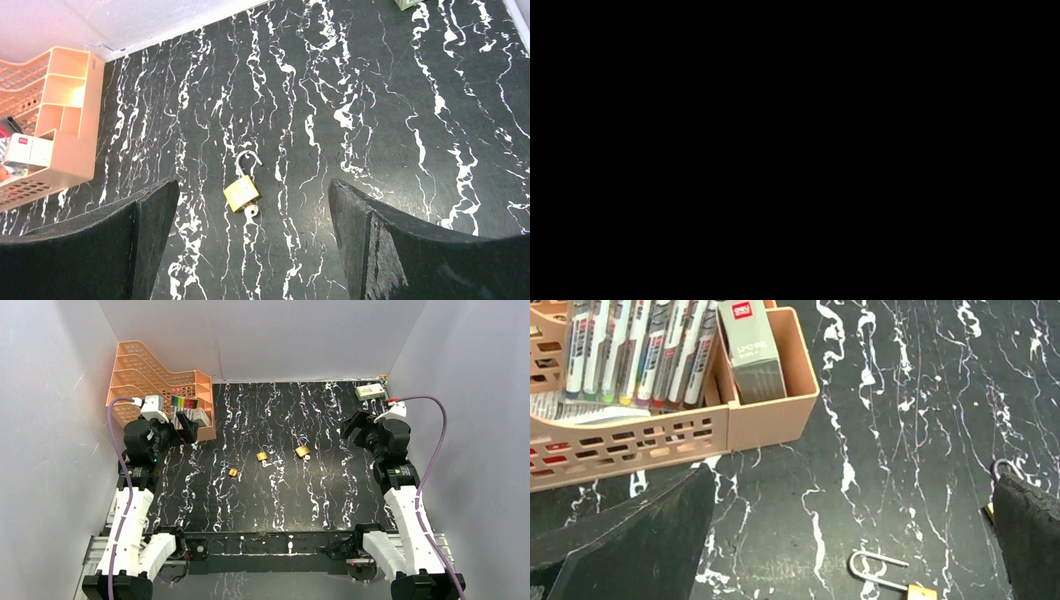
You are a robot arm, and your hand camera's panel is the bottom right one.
Tell me whether the point at column 773, row 560 is closer to the camera than the point at column 1048, row 339. Answer: Yes.
Tell me whether the small grey box @ column 751, row 352 is closer to the camera than the point at column 660, row 582. Answer: No.
Tell me whether the point at column 686, row 479 is closer to the camera than the point at column 631, row 443. Answer: Yes.
Tell me whether the point at column 732, row 382 is closer to the camera than the point at column 1010, row 520. Answer: No.
